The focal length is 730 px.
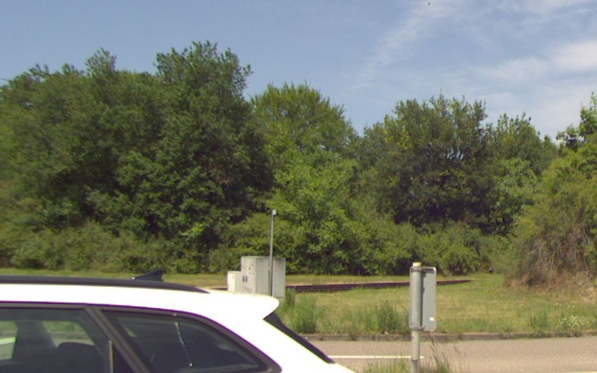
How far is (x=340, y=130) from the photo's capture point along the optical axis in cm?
5747

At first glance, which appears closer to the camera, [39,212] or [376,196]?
[39,212]

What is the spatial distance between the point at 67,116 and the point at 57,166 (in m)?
5.96

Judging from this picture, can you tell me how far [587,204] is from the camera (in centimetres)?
2644

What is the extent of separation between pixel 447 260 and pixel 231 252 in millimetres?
14621

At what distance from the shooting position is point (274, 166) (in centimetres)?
4622

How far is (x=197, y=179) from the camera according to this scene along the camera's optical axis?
151 ft

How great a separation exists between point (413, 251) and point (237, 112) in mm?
13624

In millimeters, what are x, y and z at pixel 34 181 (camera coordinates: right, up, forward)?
(-14305, 127, 43650)

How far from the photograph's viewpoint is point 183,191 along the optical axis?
1695 inches

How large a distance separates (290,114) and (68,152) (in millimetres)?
20245

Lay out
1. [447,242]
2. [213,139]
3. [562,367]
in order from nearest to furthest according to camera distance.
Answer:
[562,367] → [213,139] → [447,242]

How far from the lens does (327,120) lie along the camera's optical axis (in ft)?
185

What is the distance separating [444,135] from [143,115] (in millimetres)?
21474

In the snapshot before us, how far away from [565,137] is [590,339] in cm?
2094

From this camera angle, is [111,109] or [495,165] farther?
[495,165]

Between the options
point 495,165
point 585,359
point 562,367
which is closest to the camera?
point 562,367

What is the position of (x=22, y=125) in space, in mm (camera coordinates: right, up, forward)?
(-15734, 3264, 46422)

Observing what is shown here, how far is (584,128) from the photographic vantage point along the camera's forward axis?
3378cm

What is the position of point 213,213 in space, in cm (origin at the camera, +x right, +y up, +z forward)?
(-473, -155, 4300)

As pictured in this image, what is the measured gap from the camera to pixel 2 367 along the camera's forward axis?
3730 mm

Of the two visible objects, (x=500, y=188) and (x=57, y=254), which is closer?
(x=57, y=254)

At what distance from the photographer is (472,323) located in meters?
16.1
